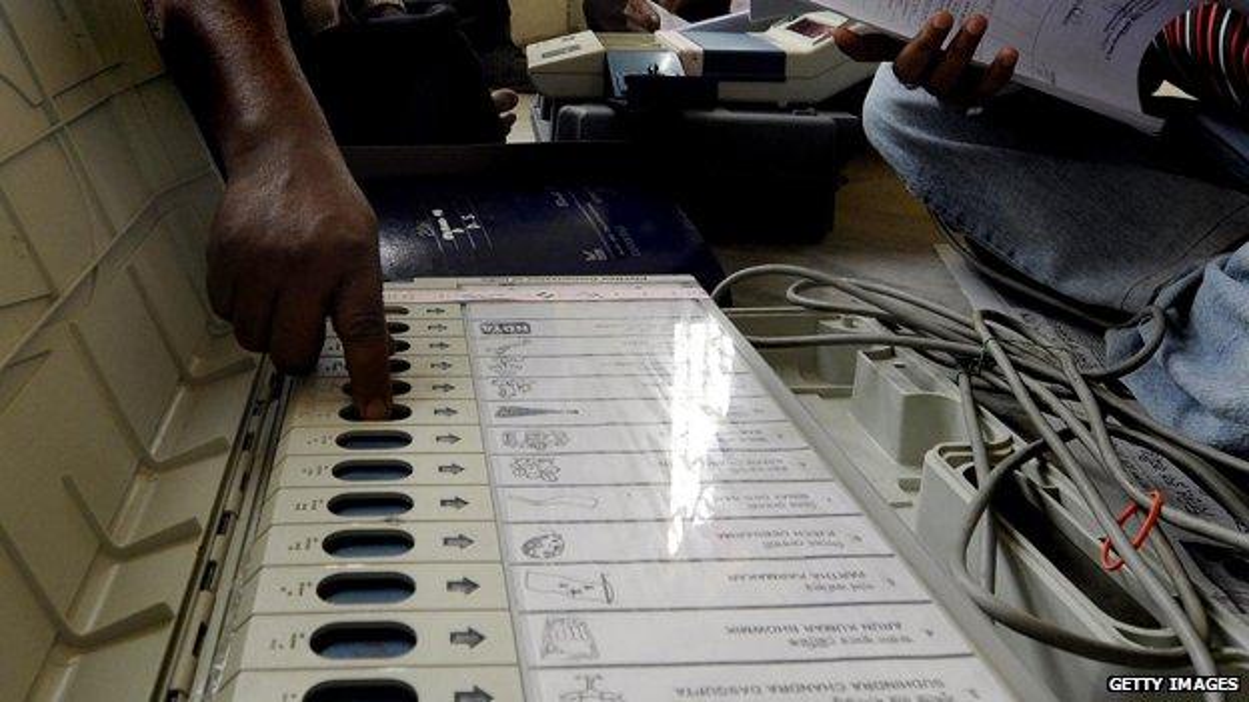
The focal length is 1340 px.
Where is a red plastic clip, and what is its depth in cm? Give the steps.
Location: (1139, 533)
Edge pixels: (1101, 567), (1161, 495)
Size in pixels = sqrt((1161 - 1101)**2 + (567 - 495)**2) = 94 px
True size ~ 4.0 cm
Depth = focal length * true size / size in pixels = 1340 * 4.0 / 94 = 57.0 cm
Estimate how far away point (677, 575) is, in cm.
50.9
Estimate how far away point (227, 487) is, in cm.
58.7
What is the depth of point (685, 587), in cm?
50.3
